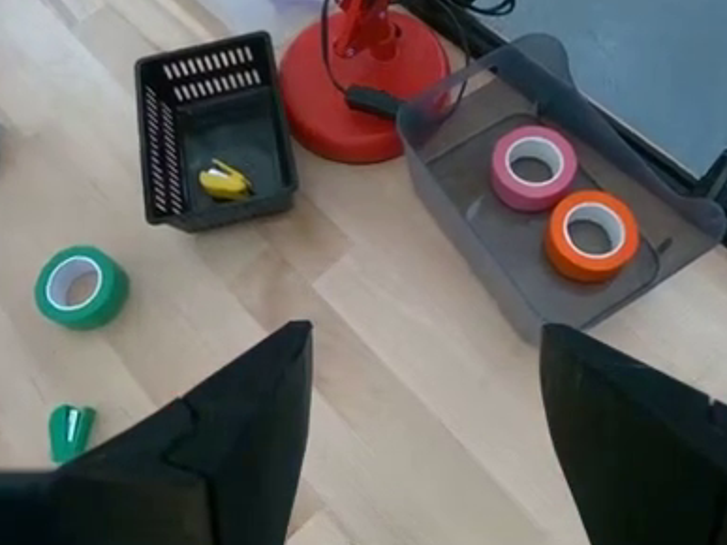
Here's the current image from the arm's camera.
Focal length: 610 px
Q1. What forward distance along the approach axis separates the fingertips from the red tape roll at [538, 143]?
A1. ~37.0 cm

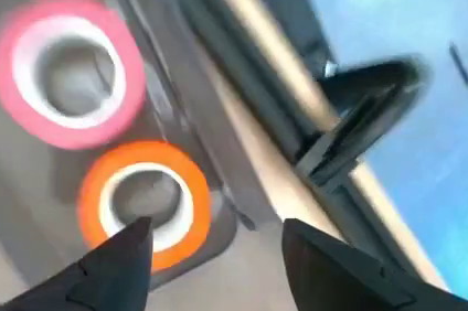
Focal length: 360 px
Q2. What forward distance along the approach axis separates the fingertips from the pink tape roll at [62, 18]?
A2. ~7.3 cm

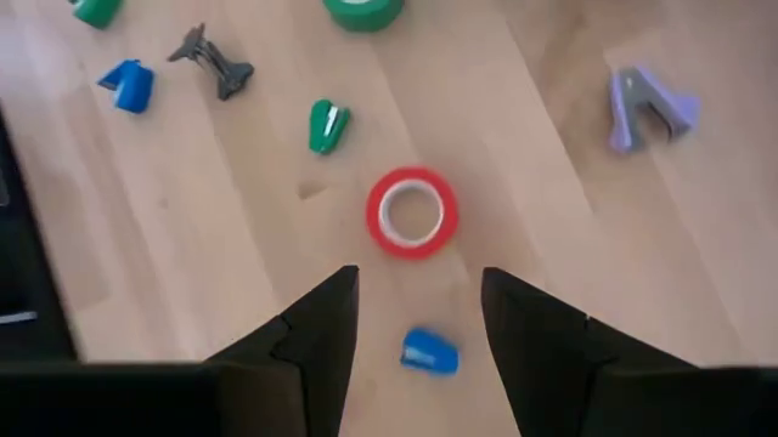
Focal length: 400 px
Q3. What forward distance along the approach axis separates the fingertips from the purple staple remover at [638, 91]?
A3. ~16.6 cm

